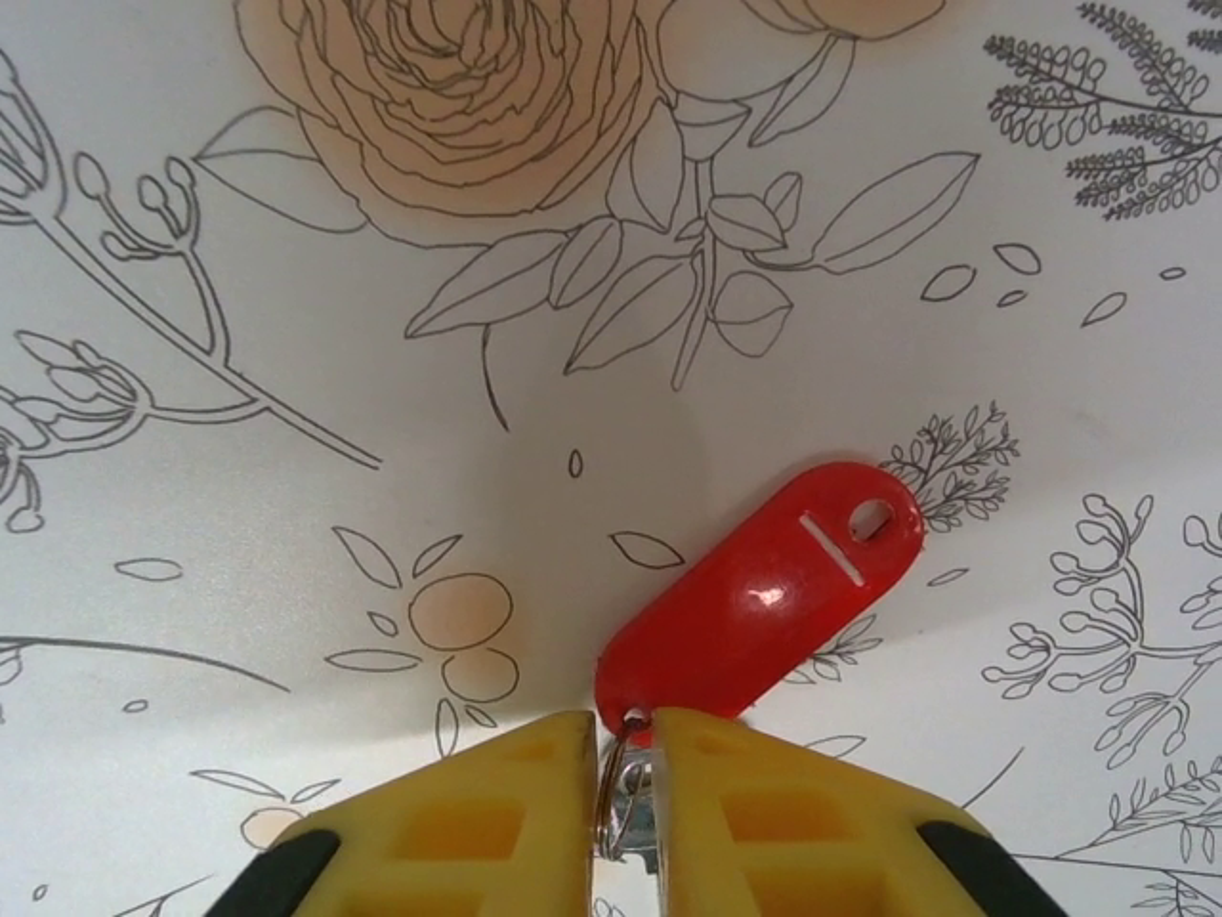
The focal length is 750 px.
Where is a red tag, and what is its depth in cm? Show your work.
Position in the image: (799, 568)
Opposite edges: (611, 729), (901, 483)
Size in pixels = sqrt((901 - 611)**2 + (729 - 483)**2) = 380 px
Physical size ~ 5.0 cm
Distance from the camera = focal length * physical size / size in pixels = 750 * 5.0 / 380 = 9.9 cm
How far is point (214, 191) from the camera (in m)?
0.072
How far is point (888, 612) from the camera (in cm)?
10.3
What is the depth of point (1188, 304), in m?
0.092
